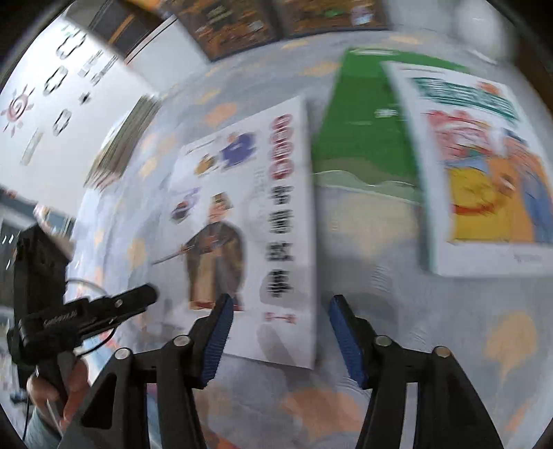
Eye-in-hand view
**In three-dimensional space, how far apart are the green book at (363, 138) and the spot at (420, 308) (millimetres)? Reply in plain English.**
approx 124 mm

**In three-dimensional space, how far apart are the spot at (215, 123) and the spot at (346, 400) (millimetres)? Reply in plain English.**
approx 300 mm

**In three-dimensional space, how far apart are the spot at (240, 248) and the spot at (270, 198) (millimetres)? Reply in plain English.**
approx 44 mm

